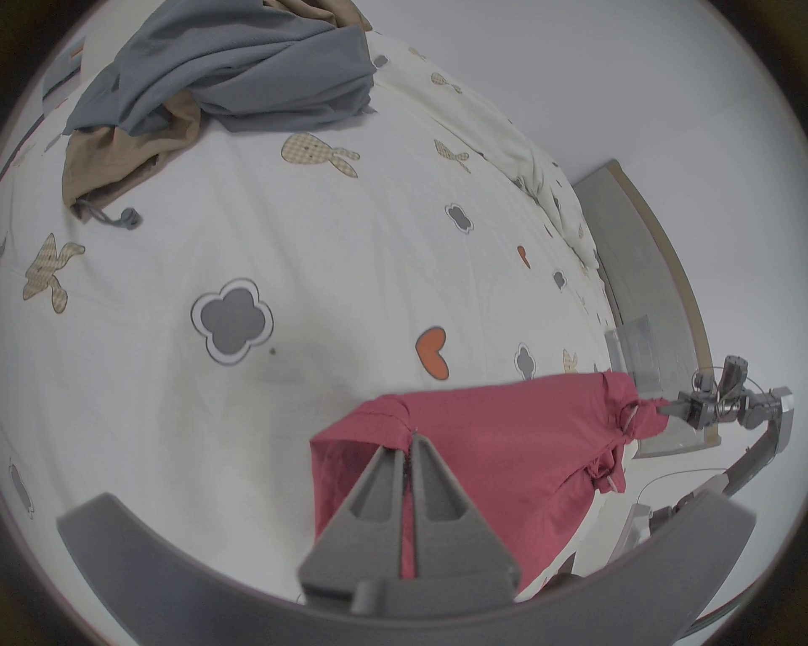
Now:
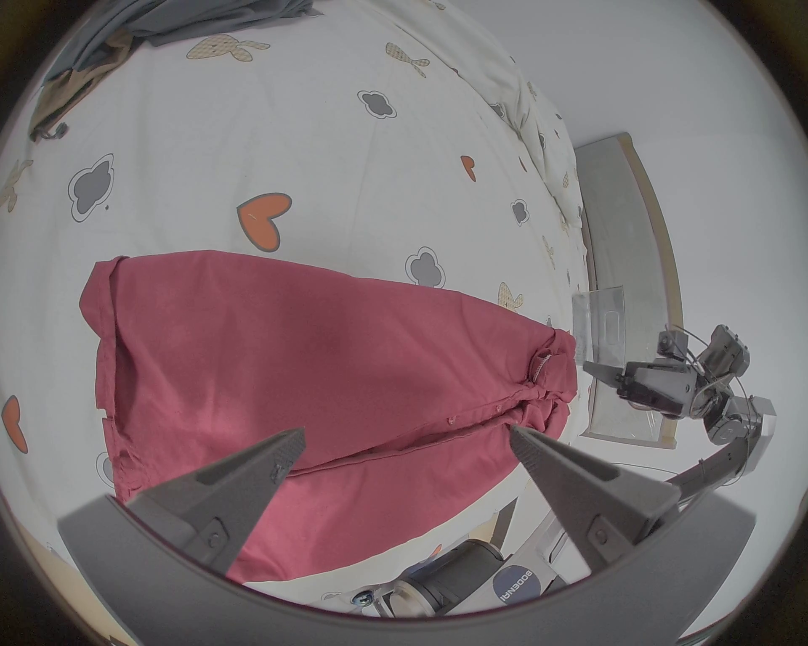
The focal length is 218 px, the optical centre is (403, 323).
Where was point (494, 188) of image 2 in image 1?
[541, 267]
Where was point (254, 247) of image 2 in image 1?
[434, 379]
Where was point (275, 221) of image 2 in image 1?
[441, 353]
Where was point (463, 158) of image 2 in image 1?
[519, 249]
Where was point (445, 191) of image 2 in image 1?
[519, 288]
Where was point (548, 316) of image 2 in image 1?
[593, 362]
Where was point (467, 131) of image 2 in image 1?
[512, 220]
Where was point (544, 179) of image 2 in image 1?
[562, 235]
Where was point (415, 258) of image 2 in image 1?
[518, 354]
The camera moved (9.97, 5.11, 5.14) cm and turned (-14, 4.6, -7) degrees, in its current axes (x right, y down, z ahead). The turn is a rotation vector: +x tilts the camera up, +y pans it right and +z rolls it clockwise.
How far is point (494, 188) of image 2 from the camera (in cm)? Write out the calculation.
In image 1: (541, 267)
Lens distortion: too large to triangulate
Estimated depth ~ 29.2 cm
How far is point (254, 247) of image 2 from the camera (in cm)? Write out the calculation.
In image 1: (434, 379)
Lens distortion: too large to triangulate
Estimated depth ~ 11.6 cm
